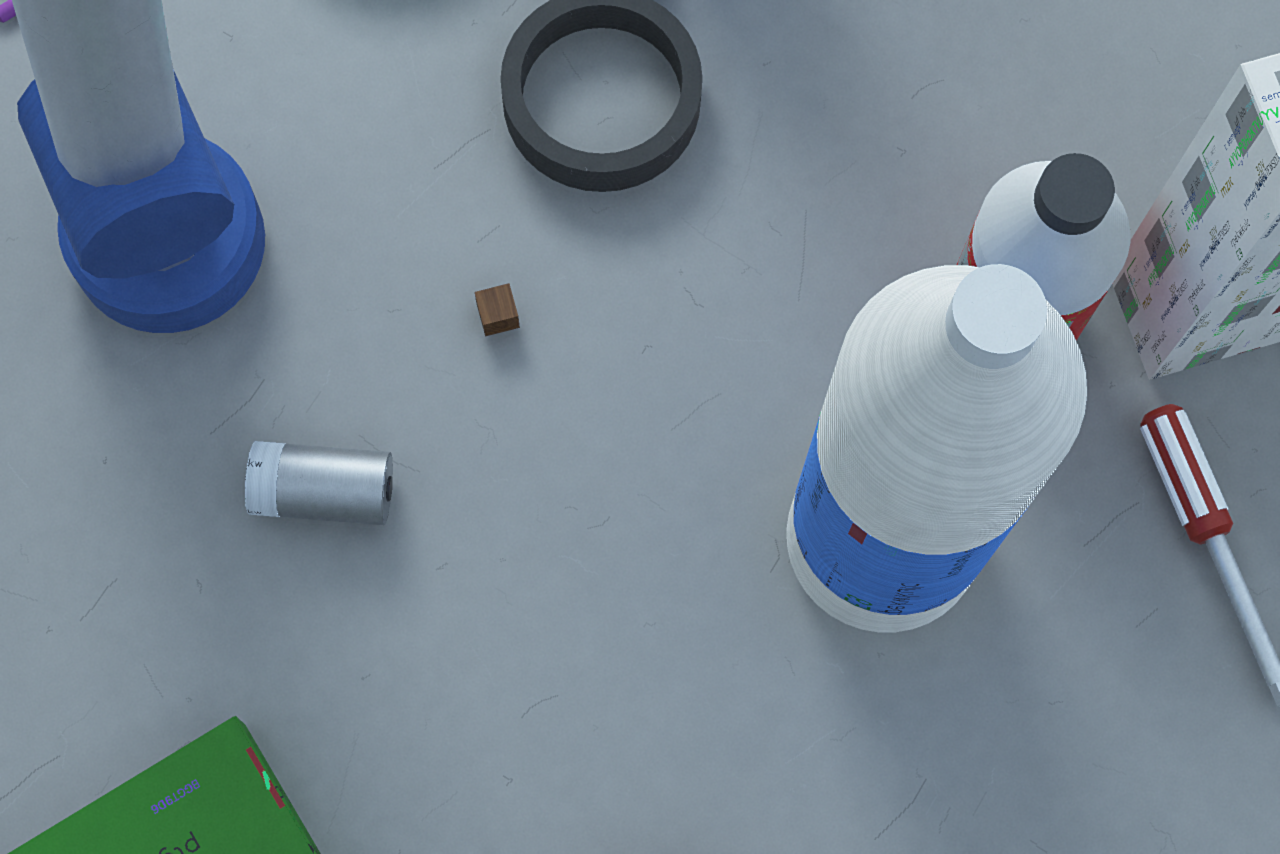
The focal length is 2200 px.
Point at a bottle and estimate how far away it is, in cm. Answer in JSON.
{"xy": [932, 442], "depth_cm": 74.2}
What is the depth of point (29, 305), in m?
1.021
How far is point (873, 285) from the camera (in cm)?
102.9
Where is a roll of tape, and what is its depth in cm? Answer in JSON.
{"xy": [613, 164], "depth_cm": 101.9}
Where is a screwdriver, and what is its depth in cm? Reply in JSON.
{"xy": [1206, 520], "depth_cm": 97.8}
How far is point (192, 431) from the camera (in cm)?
100.5
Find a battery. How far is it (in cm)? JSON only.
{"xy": [319, 483], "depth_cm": 96.5}
